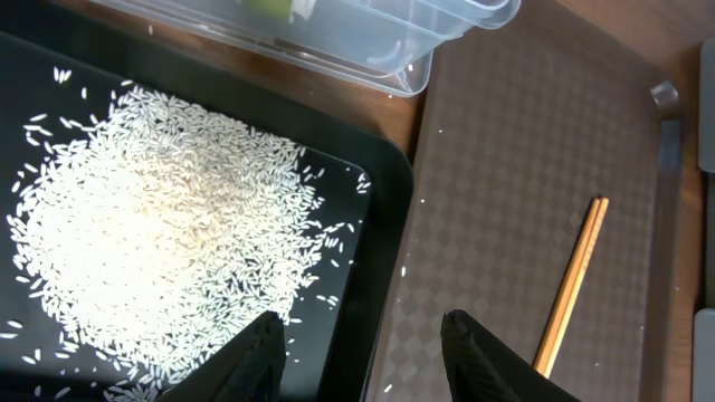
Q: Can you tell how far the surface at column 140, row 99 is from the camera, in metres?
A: Its depth is about 0.203 m.
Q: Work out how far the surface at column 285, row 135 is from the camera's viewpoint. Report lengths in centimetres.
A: 23.0 cm, roughly.
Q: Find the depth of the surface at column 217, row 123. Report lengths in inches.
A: The surface at column 217, row 123 sits about 8.6 in away.
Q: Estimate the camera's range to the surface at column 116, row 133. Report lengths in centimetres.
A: Roughly 19.8 cm.
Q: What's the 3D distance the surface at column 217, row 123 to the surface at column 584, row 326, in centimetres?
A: roughly 34.4 cm
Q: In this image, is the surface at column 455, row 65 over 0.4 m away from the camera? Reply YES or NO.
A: NO
